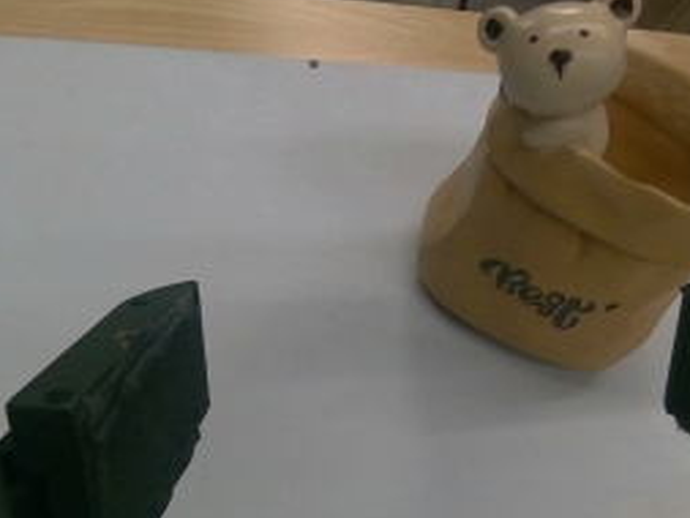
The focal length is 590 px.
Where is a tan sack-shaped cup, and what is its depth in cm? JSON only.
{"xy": [571, 233], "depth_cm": 15.5}
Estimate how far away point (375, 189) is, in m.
0.235
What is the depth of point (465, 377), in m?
0.190
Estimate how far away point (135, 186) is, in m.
0.213
